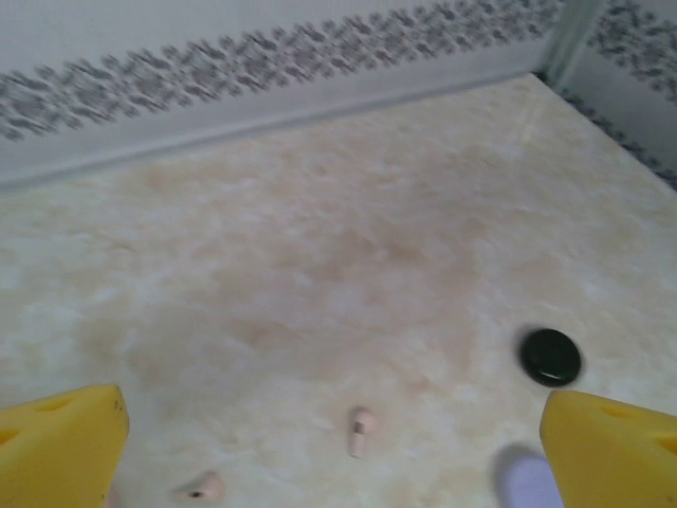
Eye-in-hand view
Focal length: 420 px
1. distance the surface at (x=383, y=40) and the surface at (x=601, y=156)
30.4cm
2. Let me know the depth of the surface at (x=70, y=381).
32.6cm
3. Where along the depth axis is the surface at (x=471, y=458), counting from the camera?
30.2cm
4. What is the depth value of the surface at (x=267, y=62)?
48.2cm
5. the depth at the surface at (x=601, y=156)?
50.6cm
6. Depth estimate for the surface at (x=383, y=40), please.
51.7cm
7. Range to the surface at (x=295, y=17)?
45.5cm
